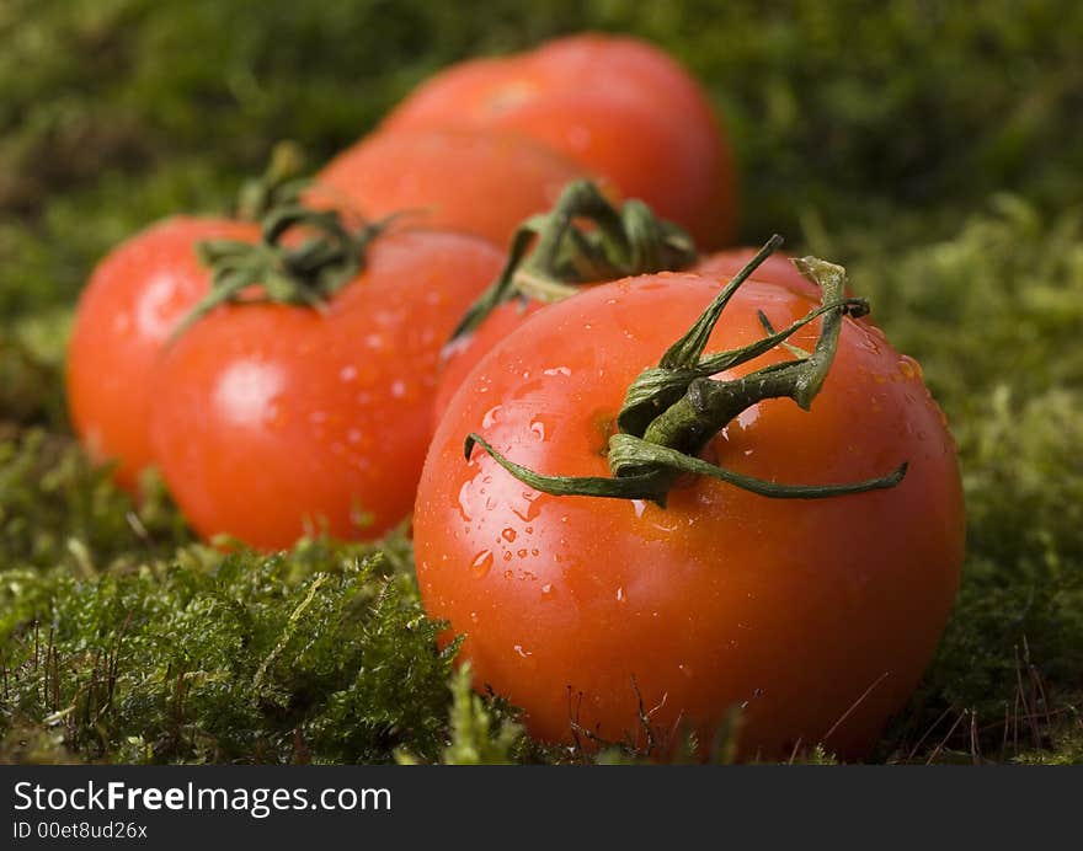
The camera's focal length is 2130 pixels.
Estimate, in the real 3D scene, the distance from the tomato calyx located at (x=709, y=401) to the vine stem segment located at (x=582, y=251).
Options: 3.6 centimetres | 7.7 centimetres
7.7 centimetres
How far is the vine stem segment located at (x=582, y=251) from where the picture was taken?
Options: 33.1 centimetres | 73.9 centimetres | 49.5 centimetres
33.1 centimetres
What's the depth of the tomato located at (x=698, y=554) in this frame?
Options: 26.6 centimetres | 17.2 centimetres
26.6 centimetres
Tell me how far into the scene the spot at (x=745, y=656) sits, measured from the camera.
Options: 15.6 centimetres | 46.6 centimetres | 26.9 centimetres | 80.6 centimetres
26.9 centimetres
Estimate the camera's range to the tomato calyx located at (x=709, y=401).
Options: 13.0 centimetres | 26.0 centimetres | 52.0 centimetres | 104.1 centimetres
26.0 centimetres
